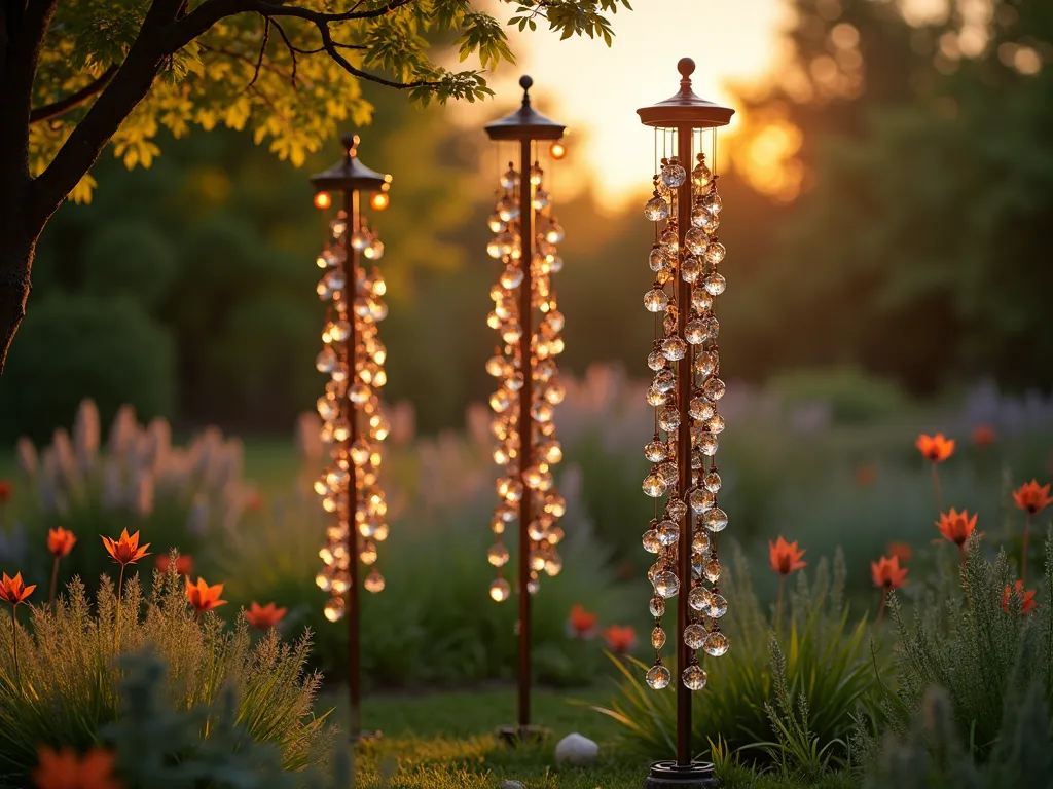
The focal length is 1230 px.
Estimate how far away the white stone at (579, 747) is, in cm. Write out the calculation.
Edge pixels: (555, 749), (599, 749)
True size ≈ 17.0 cm
Apparent size = 599 - 555 = 44 px
Depth = focal length * true size / apparent size = 1230 * 17.0 / 44 = 475.2 cm
